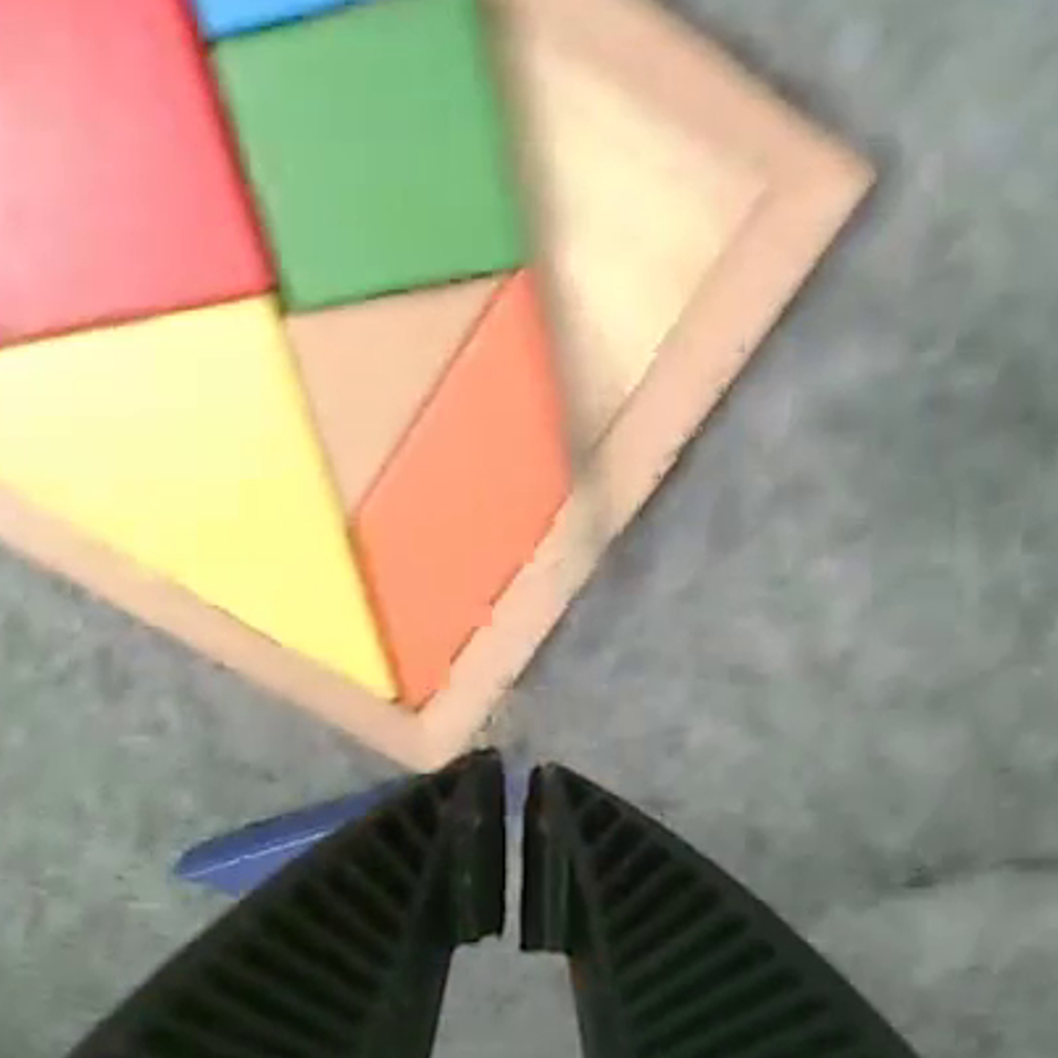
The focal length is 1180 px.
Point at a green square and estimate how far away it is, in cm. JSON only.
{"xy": [369, 117], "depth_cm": 16.4}
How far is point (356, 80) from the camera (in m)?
0.162
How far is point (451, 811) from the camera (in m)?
0.117
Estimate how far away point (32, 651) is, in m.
0.209
